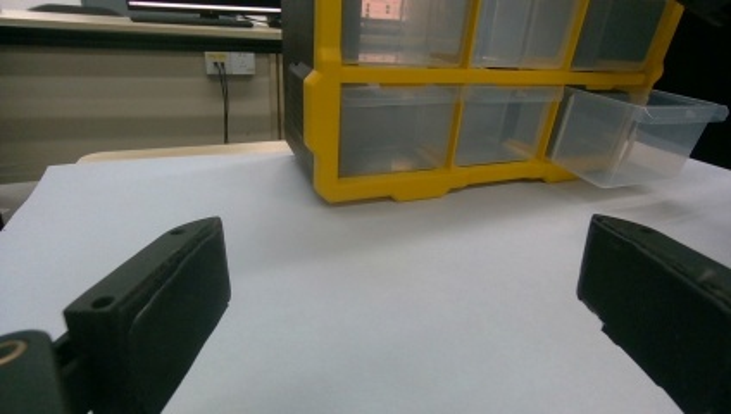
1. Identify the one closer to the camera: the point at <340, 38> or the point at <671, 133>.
The point at <340, 38>
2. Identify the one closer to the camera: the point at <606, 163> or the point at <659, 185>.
The point at <606, 163>
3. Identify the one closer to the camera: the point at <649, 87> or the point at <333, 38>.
The point at <333, 38>
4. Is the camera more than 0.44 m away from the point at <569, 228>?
No
